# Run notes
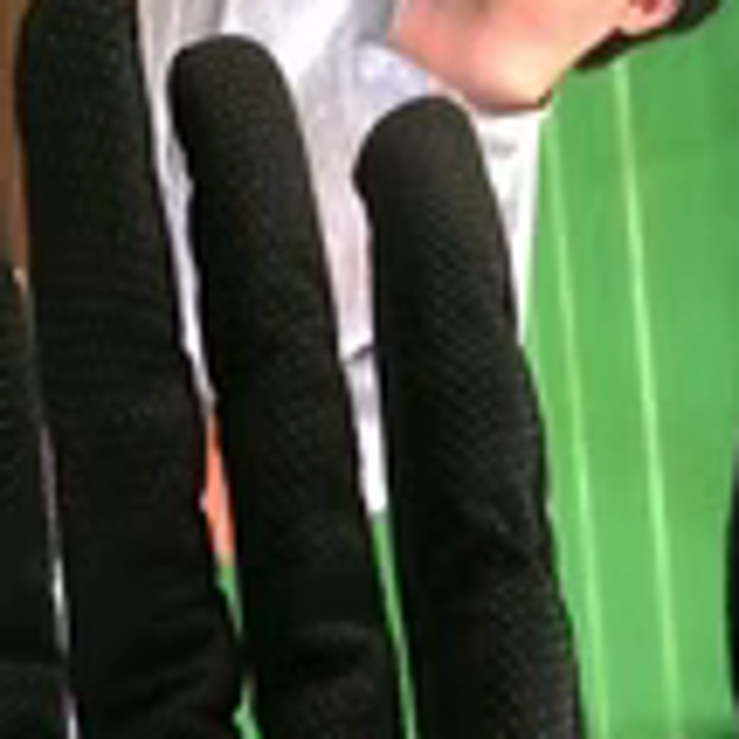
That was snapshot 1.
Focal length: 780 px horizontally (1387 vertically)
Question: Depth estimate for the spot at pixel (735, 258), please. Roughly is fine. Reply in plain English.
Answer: About 1.3 m from the camera.

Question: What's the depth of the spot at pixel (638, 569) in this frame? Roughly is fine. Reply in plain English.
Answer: Around 1.4 m.

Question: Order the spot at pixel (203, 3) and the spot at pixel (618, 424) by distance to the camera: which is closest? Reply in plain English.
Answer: The spot at pixel (203, 3) is in front.

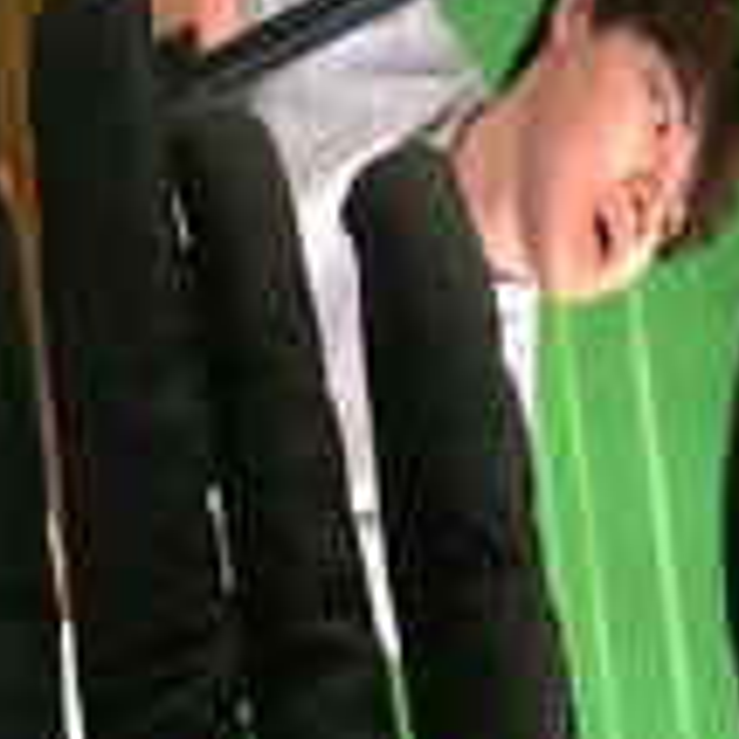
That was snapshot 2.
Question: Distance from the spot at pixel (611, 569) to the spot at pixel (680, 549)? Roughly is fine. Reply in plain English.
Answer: Somewhere around 0.1 m.

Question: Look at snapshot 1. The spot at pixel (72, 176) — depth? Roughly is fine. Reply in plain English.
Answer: Looks like 0.1 m.

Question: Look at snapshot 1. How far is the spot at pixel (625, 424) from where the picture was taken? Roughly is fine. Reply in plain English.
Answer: Somewhere near 1.3 m.

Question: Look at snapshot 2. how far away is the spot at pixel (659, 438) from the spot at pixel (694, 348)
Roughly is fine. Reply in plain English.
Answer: Close to 0.1 m.

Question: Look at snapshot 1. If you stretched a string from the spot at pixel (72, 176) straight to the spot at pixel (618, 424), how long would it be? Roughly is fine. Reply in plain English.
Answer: Looks like 1.3 m.

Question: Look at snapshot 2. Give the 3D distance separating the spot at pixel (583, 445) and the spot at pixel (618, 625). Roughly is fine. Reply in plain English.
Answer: Close to 0.2 m.

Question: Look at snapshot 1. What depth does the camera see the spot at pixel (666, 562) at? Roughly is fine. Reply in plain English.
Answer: 1.3 m.

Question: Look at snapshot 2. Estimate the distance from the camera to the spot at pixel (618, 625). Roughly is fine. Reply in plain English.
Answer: Around 1.3 m.

